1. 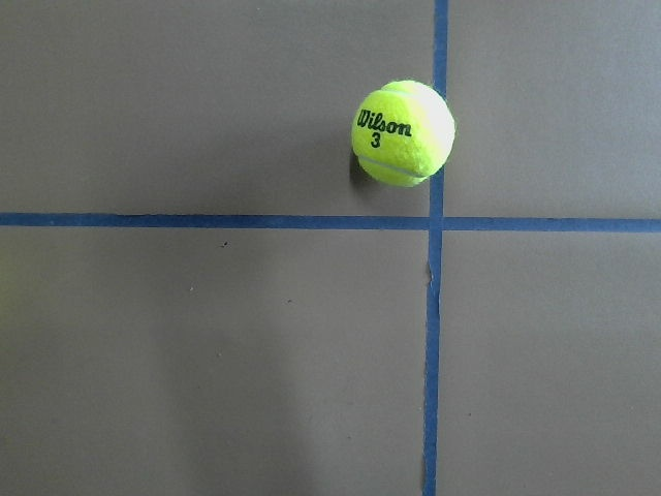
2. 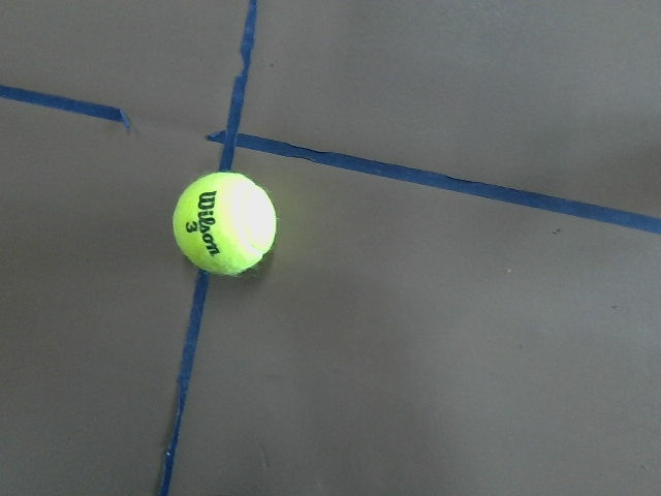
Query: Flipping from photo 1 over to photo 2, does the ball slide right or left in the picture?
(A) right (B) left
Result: B
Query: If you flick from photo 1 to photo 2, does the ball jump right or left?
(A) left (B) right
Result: A
